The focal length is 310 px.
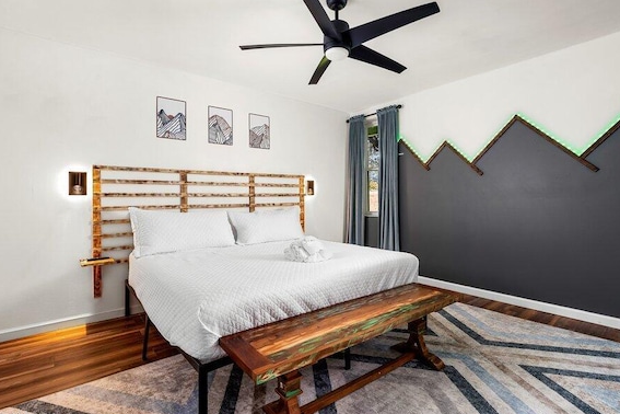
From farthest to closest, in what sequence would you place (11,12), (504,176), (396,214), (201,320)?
(396,214), (504,176), (11,12), (201,320)

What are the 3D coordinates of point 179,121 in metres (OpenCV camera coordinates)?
(-1.43, -0.94, 3.45)

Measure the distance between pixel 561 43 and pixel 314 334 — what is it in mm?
3446

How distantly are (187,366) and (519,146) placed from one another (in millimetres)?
3749

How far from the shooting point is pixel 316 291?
197cm

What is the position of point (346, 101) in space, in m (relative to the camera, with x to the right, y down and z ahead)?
(0.52, -1.53, 4.56)

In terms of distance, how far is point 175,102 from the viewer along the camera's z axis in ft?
11.2

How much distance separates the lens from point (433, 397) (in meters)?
1.85

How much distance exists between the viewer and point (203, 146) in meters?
3.64

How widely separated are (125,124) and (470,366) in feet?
12.0

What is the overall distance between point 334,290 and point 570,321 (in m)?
2.49

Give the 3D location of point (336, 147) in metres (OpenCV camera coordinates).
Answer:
(0.42, -0.95, 5.01)

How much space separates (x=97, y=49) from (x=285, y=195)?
8.40ft

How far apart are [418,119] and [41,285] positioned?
4518 millimetres

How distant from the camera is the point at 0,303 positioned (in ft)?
8.51

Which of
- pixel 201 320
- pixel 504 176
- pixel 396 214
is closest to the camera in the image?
pixel 201 320

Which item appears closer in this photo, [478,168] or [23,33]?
[23,33]

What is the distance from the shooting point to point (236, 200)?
391cm

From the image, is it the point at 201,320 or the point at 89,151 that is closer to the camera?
the point at 201,320

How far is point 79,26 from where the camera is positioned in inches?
101

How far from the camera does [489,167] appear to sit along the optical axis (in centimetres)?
362

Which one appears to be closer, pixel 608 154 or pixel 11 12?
pixel 11 12

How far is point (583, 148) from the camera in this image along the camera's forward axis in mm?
2965
